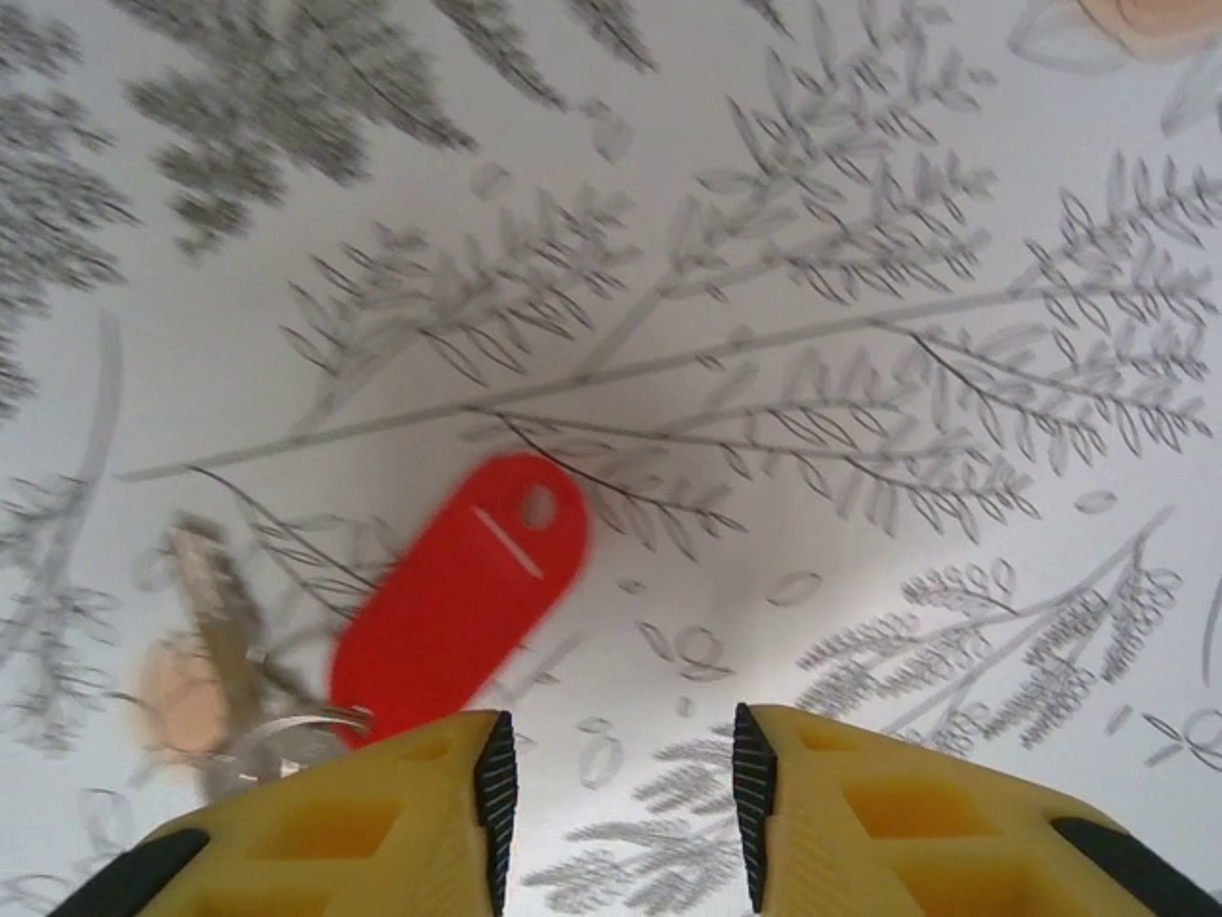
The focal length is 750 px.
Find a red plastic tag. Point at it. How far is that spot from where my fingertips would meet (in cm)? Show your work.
Where the fingertips would meet: at (626, 742), depth ≈ 9.3 cm
Red plastic tag: at (499, 554), depth ≈ 10.5 cm
Forward = object depth - fingertip depth = 10.5 - 9.3 = 1.2 cm
Right of the fingertips ≈ -1.8 cm
Down from the fingertips ≈ -2.2 cm
Distance = √(forward² + right² + down²) = √(1.2² + (-1.8)² + (-2.2)²) = 3.1 cm
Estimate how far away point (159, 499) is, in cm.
10.3
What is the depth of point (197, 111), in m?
0.095
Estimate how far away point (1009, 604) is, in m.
0.113
